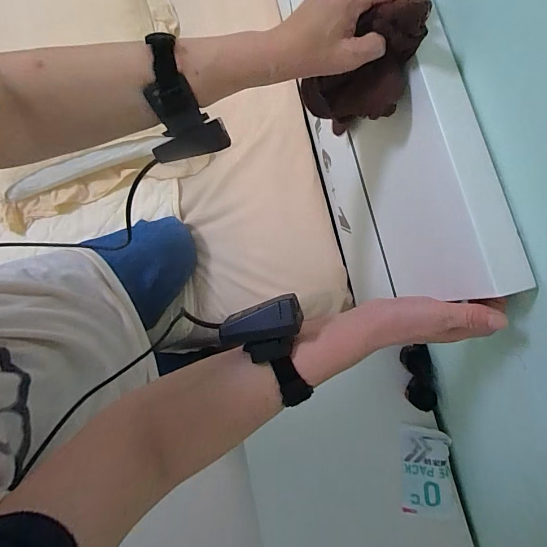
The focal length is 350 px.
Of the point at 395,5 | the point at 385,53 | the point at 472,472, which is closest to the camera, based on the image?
the point at 395,5

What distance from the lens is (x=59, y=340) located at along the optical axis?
0.495 m

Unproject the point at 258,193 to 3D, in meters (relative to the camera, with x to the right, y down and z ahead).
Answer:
(-0.030, -0.191, 0.816)

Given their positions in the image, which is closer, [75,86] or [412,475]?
[75,86]

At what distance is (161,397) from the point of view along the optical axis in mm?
326

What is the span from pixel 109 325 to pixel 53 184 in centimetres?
48.1

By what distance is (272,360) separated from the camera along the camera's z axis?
314 mm

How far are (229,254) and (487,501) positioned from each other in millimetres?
696

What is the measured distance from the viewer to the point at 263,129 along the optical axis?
0.803 metres

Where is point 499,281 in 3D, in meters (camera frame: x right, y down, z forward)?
(0.187, 0.006, 0.274)

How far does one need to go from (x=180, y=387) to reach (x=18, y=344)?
0.819 feet

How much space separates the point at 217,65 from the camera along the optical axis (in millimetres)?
280

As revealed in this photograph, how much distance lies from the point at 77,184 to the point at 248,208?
16.69 inches

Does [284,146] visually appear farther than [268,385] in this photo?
Yes

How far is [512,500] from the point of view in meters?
0.669

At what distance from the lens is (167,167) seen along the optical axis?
0.855m

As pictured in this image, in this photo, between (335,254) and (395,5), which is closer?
(395,5)

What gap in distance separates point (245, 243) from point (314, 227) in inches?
6.36

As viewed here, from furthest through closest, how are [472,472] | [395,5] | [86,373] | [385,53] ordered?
[472,472] → [86,373] → [385,53] → [395,5]

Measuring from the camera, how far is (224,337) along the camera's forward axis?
31.7cm

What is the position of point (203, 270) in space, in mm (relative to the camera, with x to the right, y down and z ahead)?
(-151, -15, 826)

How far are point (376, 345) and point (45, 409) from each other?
1.254 feet

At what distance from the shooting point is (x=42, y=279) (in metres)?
0.591
